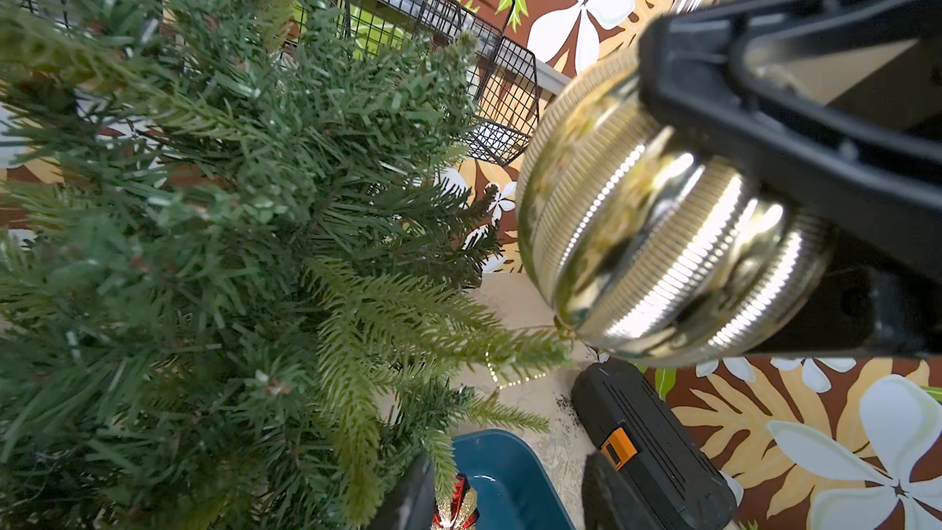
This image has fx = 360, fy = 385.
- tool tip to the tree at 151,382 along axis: 3.5 centimetres.
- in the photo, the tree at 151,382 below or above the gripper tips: Above.
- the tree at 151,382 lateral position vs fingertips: Left by 12.8 centimetres.
